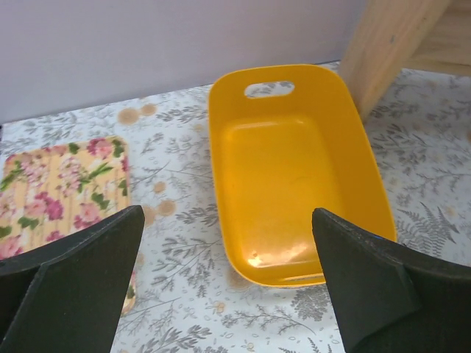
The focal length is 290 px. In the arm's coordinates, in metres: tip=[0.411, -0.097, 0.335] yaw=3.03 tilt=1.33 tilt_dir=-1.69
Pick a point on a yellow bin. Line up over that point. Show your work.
Yellow bin: at (291, 154)
Going straight down, the gripper lands at: (225, 282)
Gap right in the picture ≈ 0.112 m
Gap up in the picture ≈ 0.212 m
Picture right, in the arm's axes = (cos(yaw), sin(yaw)) = (cos(3.03), sin(3.03)) = (-0.994, 0.111)
Picture up, in the arm's axes = (-sin(yaw), cos(yaw)) = (-0.111, -0.994)
Move = gap right * picture right + gap up * picture up = 0.112 * (-0.994, 0.111) + 0.212 * (-0.111, -0.994) = (-0.135, -0.198) m
Target = tip + move = (0.411, -0.097) + (-0.135, -0.198) = (0.276, -0.295) m
Distance to move = sqrt((-0.135)^2 + (-0.198)^2) = 0.240 m
Already lined up (within 0.02 m)? 0.240 >= 0.02, so no
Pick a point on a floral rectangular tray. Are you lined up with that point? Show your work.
Floral rectangular tray: at (59, 189)
Going straight down, the gripper lands at: (225, 282)
Gap right in the picture ≈ -0.284 m
Gap up in the picture ≈ 0.145 m
Picture right, in the arm's axes = (cos(yaw), sin(yaw)) = (cos(3.03), sin(3.03)) = (-0.994, 0.111)
Picture up, in the arm's axes = (-sin(yaw), cos(yaw)) = (-0.111, -0.994)
Move = gap right * picture right + gap up * picture up = -0.284 * (-0.994, 0.111) + 0.145 * (-0.111, -0.994) = (0.266, -0.176) m
Target = tip + move = (0.411, -0.097) + (0.266, -0.176) = (0.677, -0.273) m
Distance to move = sqrt(0.266^2 + (-0.176)^2) = 0.319 m
Lined up (within 0.02 m)? 0.319 >= 0.02, so no
